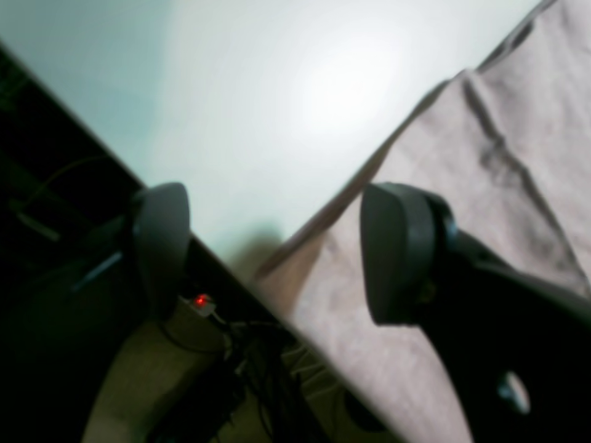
Prompt: Is the surface at column 234, row 111 farther from the camera than the surface at column 448, row 426, or is it the other way around?
Response: The surface at column 448, row 426.

Prompt: Note to self: check how much farther the surface at column 388, row 134 is from the camera than the surface at column 86, row 111. [cm] No need to be exact.
Response: 4 cm.

Prompt: Guess how far the surface at column 84, row 338 is from the lens. [cm] No need to be exact.
Response: 6 cm.

Prompt: Give me the depth of the surface at column 199, row 109. [cm] No need to be exact.
Response: 15 cm.

